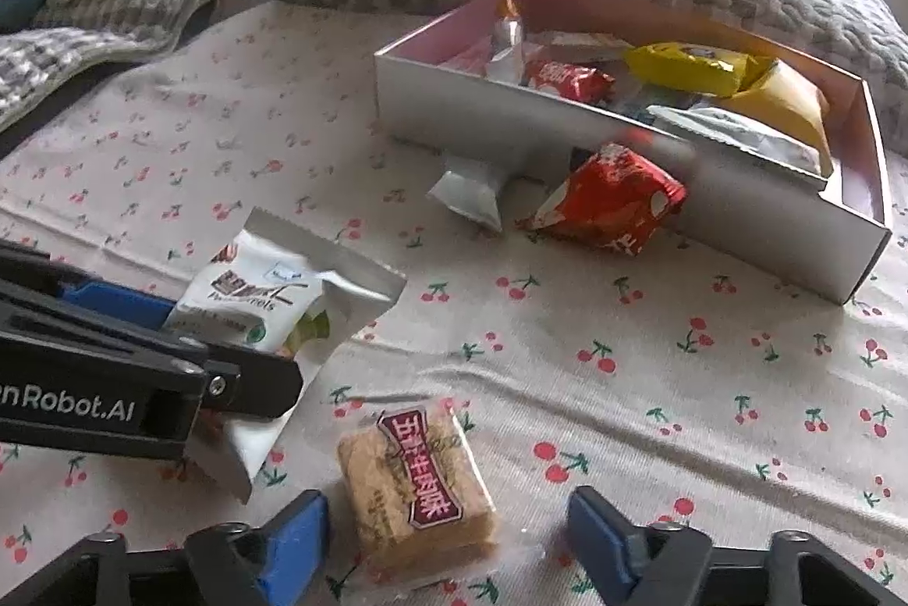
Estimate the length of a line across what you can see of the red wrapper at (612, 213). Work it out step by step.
Real size ≈ 4.0 cm
Edges: (570, 175), (645, 243)
Apparent size = sqrt((645 - 570)^2 + (243 - 175)^2) = 101 px
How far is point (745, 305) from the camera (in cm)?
21.4
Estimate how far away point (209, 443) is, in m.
0.158
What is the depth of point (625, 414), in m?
0.184
